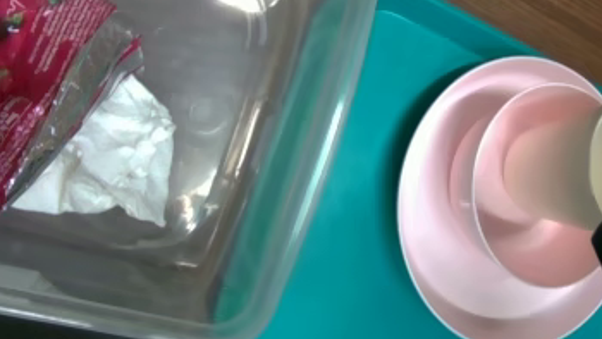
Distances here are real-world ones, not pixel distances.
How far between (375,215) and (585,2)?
0.219 meters

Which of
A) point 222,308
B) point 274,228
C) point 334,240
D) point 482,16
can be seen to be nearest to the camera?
point 274,228

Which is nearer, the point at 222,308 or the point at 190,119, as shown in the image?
the point at 222,308

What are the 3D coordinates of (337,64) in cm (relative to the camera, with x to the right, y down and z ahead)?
(1.5, -4.0, 21.9)

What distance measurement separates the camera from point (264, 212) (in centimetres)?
26.1

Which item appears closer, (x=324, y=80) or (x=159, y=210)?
(x=324, y=80)

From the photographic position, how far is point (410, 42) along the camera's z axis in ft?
1.114

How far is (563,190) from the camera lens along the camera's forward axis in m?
0.281

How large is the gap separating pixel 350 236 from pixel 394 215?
31mm

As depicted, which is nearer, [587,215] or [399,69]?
[587,215]

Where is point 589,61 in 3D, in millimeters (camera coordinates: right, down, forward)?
(205, -79, 378)

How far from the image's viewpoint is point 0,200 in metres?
0.206

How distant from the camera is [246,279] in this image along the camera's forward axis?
232mm

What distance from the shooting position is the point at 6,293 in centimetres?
19.5

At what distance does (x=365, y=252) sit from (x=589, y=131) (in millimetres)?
143

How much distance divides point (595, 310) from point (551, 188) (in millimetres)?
150

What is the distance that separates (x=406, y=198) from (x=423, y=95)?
6.7 cm

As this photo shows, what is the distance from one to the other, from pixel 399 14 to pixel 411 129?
6.9 cm

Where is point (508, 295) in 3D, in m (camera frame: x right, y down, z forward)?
(0.137, 0.083, 0.349)

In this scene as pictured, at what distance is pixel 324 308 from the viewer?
0.325 meters

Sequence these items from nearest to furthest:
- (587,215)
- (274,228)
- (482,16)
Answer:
(274,228) → (587,215) → (482,16)

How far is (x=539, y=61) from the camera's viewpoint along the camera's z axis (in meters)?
0.334

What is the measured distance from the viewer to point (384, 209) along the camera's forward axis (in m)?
0.335
